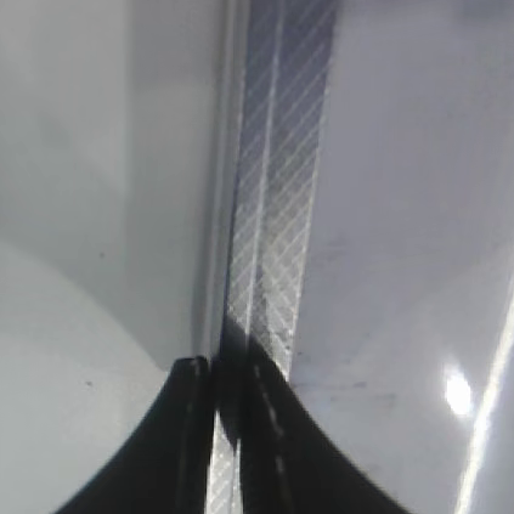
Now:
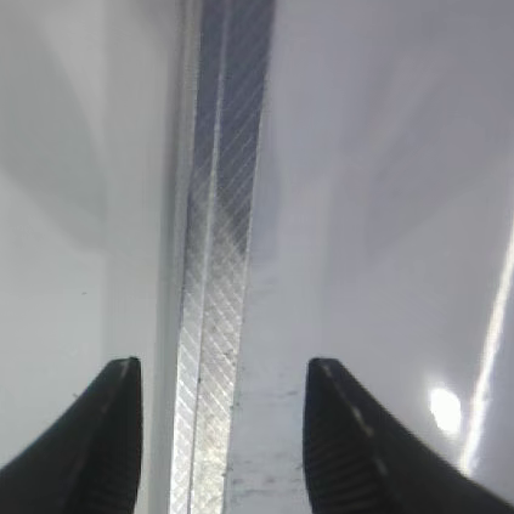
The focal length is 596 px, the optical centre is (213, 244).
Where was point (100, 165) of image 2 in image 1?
[125, 92]
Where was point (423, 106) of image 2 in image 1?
out of view
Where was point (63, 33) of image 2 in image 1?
out of view
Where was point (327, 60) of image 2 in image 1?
out of view
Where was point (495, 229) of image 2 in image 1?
out of view
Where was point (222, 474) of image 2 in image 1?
hidden
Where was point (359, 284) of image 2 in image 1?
[436, 253]
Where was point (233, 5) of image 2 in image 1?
out of view
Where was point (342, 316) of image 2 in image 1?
[413, 292]
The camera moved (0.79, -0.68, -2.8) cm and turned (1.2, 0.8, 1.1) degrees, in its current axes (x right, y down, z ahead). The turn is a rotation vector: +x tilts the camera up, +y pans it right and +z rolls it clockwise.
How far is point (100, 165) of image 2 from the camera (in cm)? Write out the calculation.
Match in image 1: (125, 92)
Lens distortion: small
Corrected for the turn = (125, 92) rotated by (-1.2, -0.8, -1.1) degrees = (114, 107)
Disparity in y = 107 - 165 = -58 px
Pixels from centre = 107 - 244 = -137 px
Depth = (focal length · move down - pixels from centre · move ahead) / disparity = (596 · (-0.68) - (-137) · (-2.8)) / (-58) = (-405.28 - 383.6) / (-58) = -788.88 / (-58) = 13.6 cm
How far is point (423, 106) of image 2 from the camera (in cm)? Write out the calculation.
Match in image 1: out of view, so can't triangulate
Depth ≈ 14.2 cm
